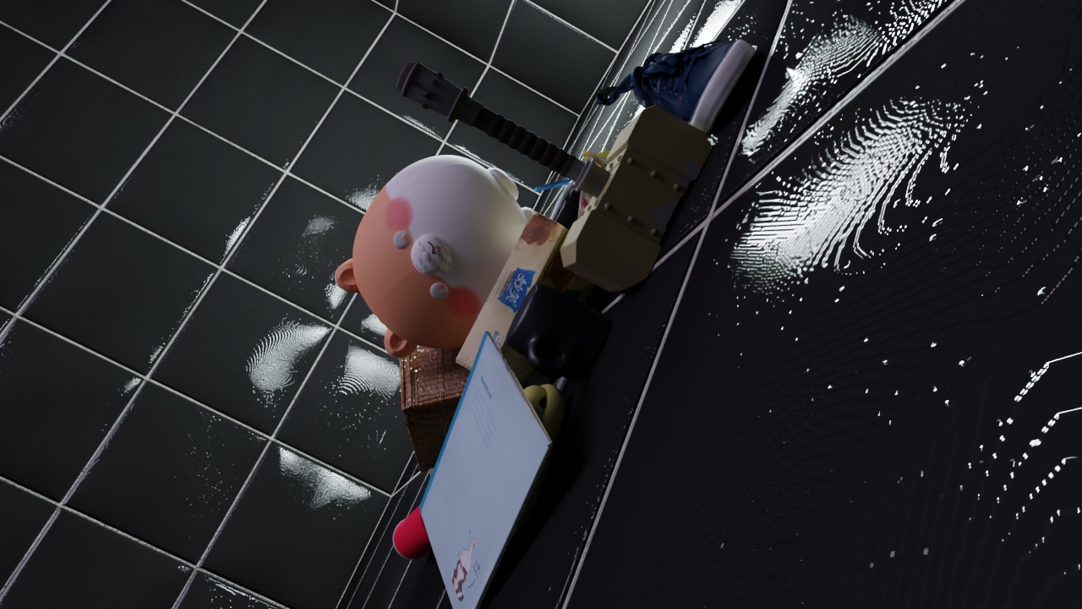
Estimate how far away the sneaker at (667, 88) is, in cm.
91.4
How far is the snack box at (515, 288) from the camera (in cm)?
99.3
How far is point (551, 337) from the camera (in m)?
0.82
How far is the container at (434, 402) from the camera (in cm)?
111.9
